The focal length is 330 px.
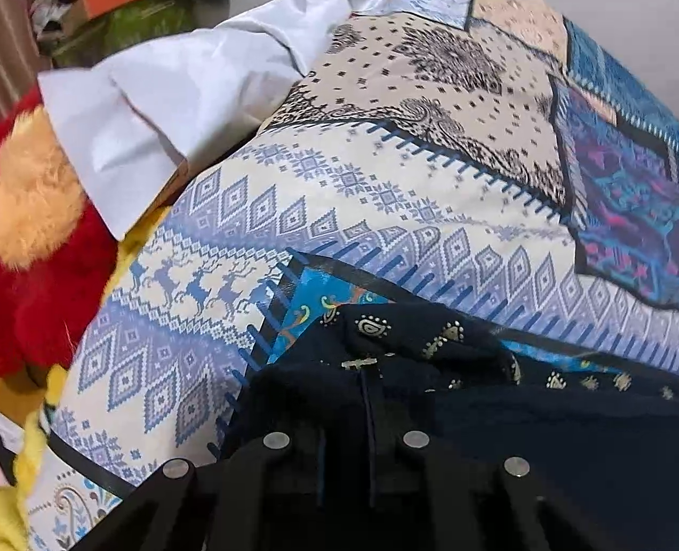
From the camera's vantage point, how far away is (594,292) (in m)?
0.137

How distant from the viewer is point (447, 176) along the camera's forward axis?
179 mm

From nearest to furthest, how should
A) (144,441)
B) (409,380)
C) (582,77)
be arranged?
1. (144,441)
2. (409,380)
3. (582,77)

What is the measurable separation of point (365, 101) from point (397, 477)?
0.230m

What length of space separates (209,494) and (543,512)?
7.8 centimetres

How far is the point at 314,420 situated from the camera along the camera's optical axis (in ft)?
0.298

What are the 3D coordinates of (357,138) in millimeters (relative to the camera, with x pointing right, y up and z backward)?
(11, 85, -191)

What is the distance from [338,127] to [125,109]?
164 millimetres

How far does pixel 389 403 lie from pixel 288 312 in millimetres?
49

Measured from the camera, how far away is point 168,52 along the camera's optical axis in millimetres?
222

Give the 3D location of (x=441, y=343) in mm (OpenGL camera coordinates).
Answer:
(38, -25, -115)

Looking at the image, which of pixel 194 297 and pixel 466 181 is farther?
pixel 466 181

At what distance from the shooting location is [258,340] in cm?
11.1

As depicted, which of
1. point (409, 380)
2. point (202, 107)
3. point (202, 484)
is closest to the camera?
point (202, 484)

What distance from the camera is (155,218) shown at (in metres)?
0.185

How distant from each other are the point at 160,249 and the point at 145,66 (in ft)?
0.661

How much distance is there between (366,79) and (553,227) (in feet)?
0.594

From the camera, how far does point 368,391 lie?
9.6 centimetres

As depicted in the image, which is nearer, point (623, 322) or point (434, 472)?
point (434, 472)

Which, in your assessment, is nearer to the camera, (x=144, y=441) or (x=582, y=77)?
(x=144, y=441)

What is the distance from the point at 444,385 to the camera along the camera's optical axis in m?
0.112

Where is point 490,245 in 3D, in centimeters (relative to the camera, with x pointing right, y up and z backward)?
(7.7, 1.6, -15.5)

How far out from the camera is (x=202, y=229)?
0.146 m
